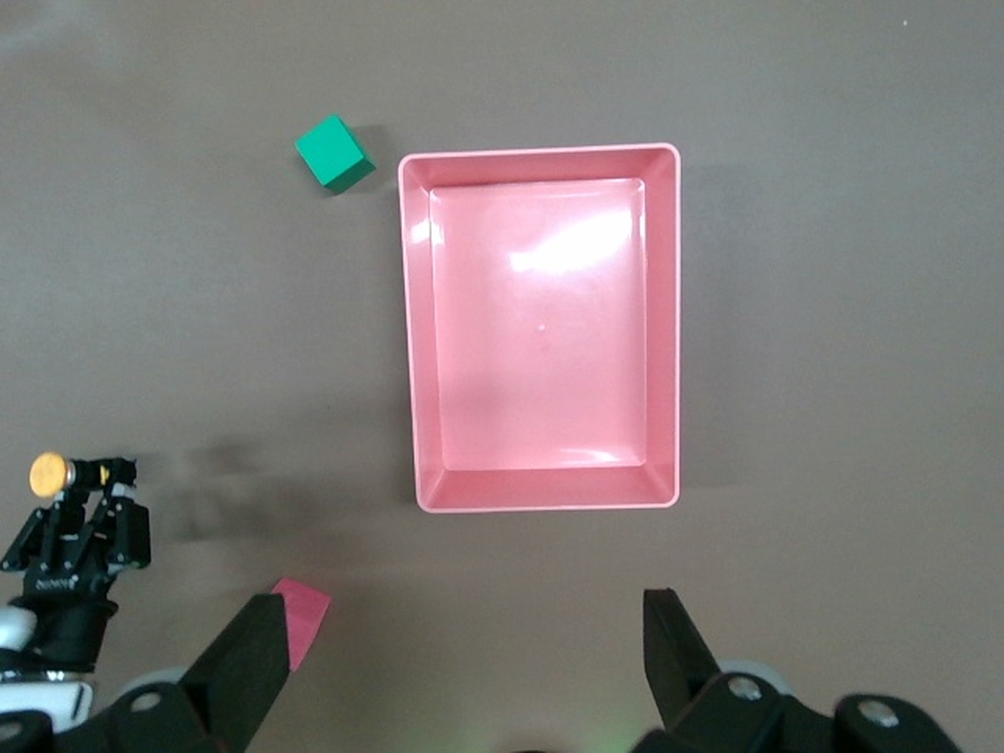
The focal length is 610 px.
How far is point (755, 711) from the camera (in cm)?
9.8
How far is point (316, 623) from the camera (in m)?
0.658
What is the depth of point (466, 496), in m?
0.596
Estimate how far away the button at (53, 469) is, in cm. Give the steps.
Real size ≈ 3.8 cm
Opposite edges: (33, 490), (65, 458)
Size in pixels = √((65 − 33)² + (490 − 458)²) = 45 px
Distance = focal length × real size ÷ size in pixels = 610 × 3.8 ÷ 45 = 51.5 cm
